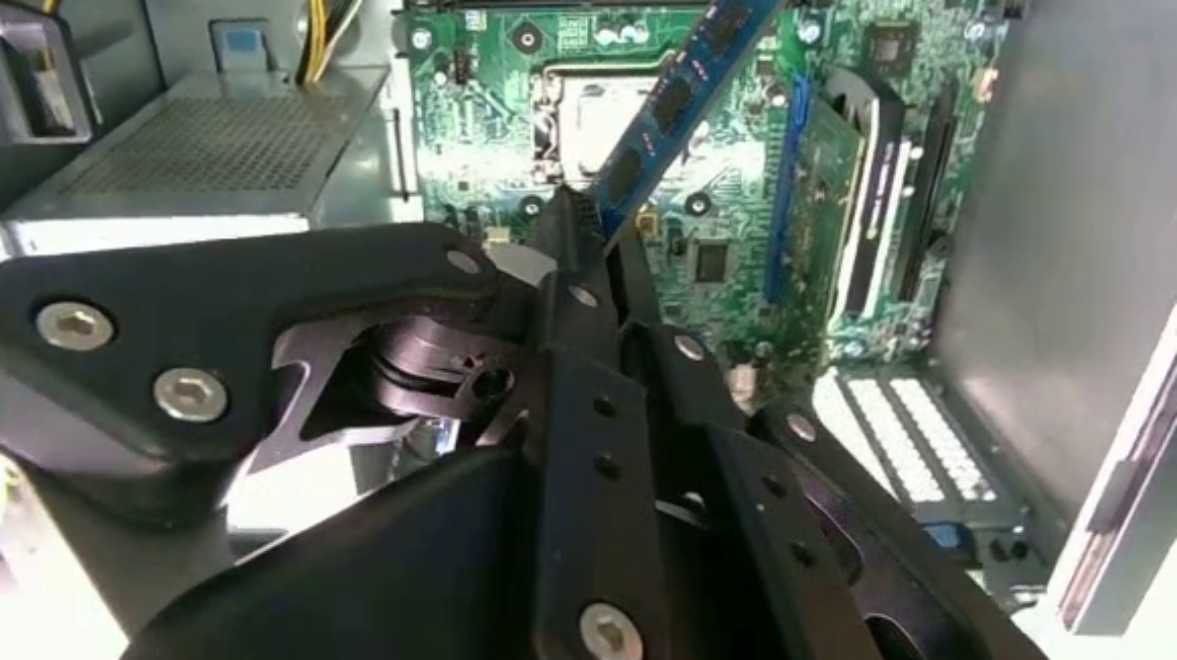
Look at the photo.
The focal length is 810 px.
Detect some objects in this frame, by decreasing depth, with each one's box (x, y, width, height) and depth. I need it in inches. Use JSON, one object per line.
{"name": "black RAM slot", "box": [893, 75, 67, 225], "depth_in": 13.2}
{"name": "perforated metal box", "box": [4, 67, 383, 188], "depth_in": 10.0}

